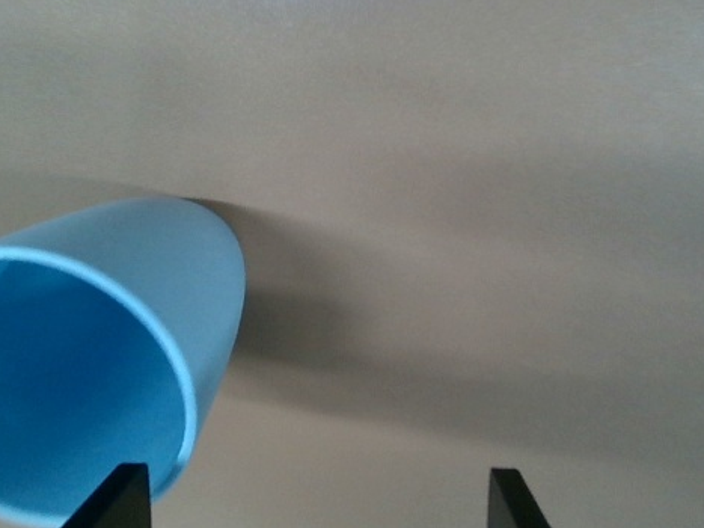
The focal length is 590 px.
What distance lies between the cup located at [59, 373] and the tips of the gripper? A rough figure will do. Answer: 0.10 m
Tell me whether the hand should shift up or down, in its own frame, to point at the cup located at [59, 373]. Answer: up
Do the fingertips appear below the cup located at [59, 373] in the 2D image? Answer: yes
